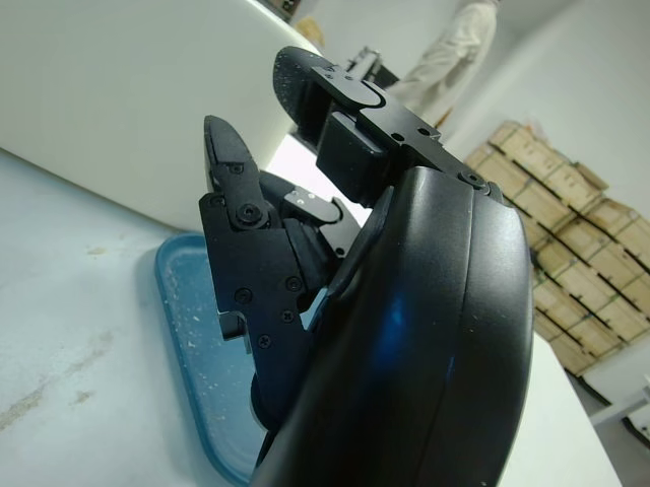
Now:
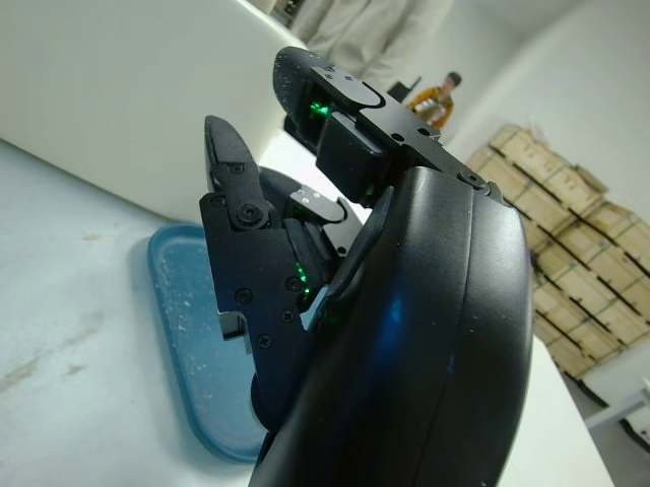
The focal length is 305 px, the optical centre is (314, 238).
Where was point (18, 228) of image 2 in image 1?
[20, 244]
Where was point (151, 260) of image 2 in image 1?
[159, 273]
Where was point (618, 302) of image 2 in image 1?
[618, 299]
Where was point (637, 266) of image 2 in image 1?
[637, 263]
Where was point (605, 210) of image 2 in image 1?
[605, 207]
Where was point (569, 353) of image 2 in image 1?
[569, 350]
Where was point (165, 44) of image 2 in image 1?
[171, 48]
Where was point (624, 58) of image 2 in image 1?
[623, 54]
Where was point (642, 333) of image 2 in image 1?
[642, 329]
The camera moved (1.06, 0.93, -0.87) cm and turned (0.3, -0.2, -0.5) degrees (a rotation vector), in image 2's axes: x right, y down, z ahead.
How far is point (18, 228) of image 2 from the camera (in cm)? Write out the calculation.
Match in image 1: (20, 244)
Lens distortion: small
Without the rotation = (20, 244) rotated by (-0.3, 0.2, 0.5) degrees = (22, 243)
Disparity in y = 243 - 228 = 15 px
Pixels from centre = 243 - 238 = 5 px
Depth = (focal length · move down - pixels from centre · move ahead) / disparity = (305 · 0.93 - 5 · (-0.87)) / 15 = (283.65 - (-4.35)) / 15 = 288 / 15 = 19.2 cm
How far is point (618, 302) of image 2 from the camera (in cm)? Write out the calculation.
Match in image 1: (618, 299)
Lens distortion: too large to triangulate
Depth ≈ 270.2 cm
